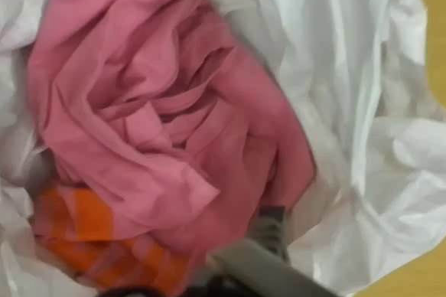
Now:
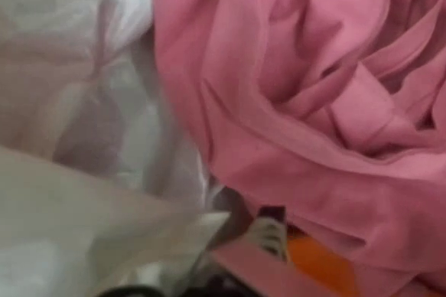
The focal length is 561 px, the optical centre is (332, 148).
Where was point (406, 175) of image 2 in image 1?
[159, 169]
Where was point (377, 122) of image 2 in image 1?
[149, 135]
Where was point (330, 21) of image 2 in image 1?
[139, 74]
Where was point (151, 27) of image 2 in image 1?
[31, 44]
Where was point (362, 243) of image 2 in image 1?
[122, 201]
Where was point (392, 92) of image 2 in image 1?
[164, 122]
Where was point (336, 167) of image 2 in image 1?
[119, 153]
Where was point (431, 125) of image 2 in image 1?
[182, 147]
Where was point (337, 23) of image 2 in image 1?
[143, 77]
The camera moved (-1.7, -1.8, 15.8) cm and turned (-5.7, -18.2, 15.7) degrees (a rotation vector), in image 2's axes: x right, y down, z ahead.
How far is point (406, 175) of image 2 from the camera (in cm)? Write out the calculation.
Match in image 1: (159, 169)
Lens distortion: small
Corrected for the turn = (159, 169) rotated by (5.7, 18.2, -15.7) degrees = (345, 134)
Parallax in x = 345 - 406 = -61 px
Pixels from centre = 345 - 332 = 13 px
Depth = (focal length * move right - pixels from centre * move ahead) / parallax = (561 * (-1.7) - 13 * 15.8) / (-61) = (-953.7 - 205.4) / (-61) = -1159.1 / (-61) = 19.0 cm
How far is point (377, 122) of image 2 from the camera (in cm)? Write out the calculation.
Match in image 1: (149, 135)
Lens distortion: small
Corrected for the turn = (149, 135) rotated by (5.7, 18.2, -15.7) degrees = (327, 105)
Parallax in x = 327 - 377 = -50 px
Pixels from centre = 327 - 332 = -5 px
Depth = (focal length * move right - pixels from centre * move ahead) / parallax = (561 * (-1.7) - (-5) * 15.8) / (-50) = (-953.7 - (-79)) / (-50) = -874.7 / (-50) = 17.5 cm
